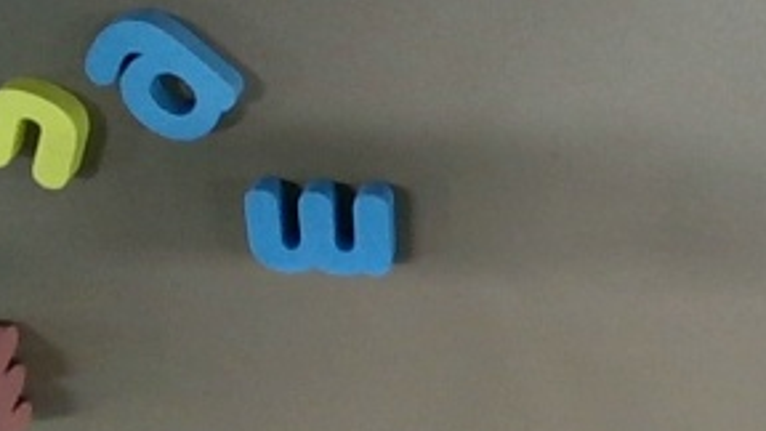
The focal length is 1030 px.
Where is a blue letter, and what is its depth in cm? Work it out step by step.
Location: (312, 227)
Edge pixels: (249, 224), (396, 231)
Span in pixels = sqrt((396 - 249)^2 + (231 - 224)^2) = 147 px
Real span ≈ 3.7 cm
Distance = focal length * real span / span in pixels = 1030 * 3.7 / 147 = 25.9 cm
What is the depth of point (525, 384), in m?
0.288
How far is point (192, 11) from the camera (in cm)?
24.0
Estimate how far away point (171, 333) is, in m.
0.284
